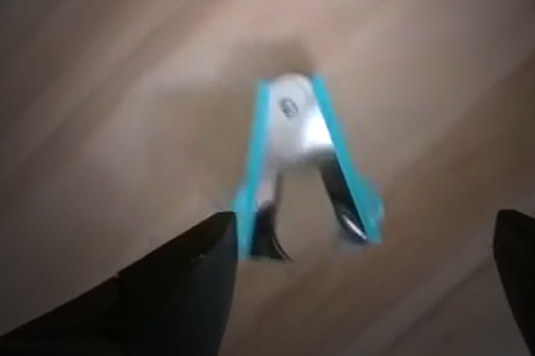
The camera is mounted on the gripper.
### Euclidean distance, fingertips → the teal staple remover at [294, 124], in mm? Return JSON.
{"answer_mm": 47}

